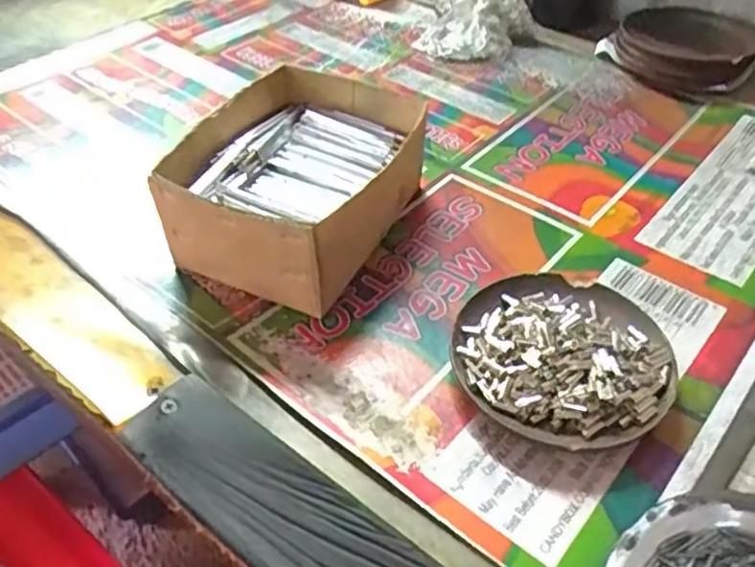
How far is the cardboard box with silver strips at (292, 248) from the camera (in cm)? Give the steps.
Edges: (182, 137), (400, 216)
Actual size ≈ 14.8 cm
Apparent size = √((400 - 182)² + (216 - 137)²) = 232 px
Focal length ≈ 680 px
Distance from the camera = focal length · actual size / apparent size = 680 · 14.8 / 232 = 43.4 cm
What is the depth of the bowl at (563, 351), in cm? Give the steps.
Edges: (451, 362), (676, 362)
Actual size ≈ 12.2 cm
Apparent size = 676 - 451 = 225 px
Distance from the camera = focal length · actual size / apparent size = 680 · 12.2 / 225 = 36.9 cm
